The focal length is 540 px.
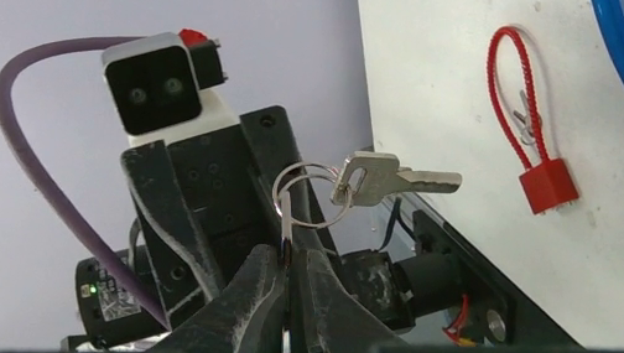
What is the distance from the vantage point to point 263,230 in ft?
0.804

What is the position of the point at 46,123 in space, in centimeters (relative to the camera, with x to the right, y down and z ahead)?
(-34.7, -6.9, 69.1)

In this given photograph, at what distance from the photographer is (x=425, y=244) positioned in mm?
631

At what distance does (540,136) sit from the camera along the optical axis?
0.374 metres

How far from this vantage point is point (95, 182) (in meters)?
0.736

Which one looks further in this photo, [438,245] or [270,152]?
[438,245]

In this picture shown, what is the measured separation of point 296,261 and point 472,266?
1.450 ft

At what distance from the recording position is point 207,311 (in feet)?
0.308

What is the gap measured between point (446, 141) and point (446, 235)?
10.6cm

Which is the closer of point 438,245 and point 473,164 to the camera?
point 473,164

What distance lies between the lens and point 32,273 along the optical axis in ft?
2.494

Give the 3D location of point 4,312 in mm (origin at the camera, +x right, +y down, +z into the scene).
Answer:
(-454, 201, 772)

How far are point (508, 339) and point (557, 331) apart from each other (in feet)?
0.247

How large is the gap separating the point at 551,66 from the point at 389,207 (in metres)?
0.425

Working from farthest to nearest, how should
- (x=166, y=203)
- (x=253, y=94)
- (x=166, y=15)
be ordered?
(x=253, y=94)
(x=166, y=15)
(x=166, y=203)

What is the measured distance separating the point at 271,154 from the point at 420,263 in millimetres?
362

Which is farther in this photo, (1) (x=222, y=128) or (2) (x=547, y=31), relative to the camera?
(2) (x=547, y=31)

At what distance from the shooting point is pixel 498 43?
416 mm

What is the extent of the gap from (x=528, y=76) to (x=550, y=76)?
0.014 m

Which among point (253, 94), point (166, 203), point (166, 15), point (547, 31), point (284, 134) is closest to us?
point (166, 203)

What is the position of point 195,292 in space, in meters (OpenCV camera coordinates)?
(-0.050, 0.050, 0.229)

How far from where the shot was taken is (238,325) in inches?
3.37

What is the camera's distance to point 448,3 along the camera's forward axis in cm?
47.3
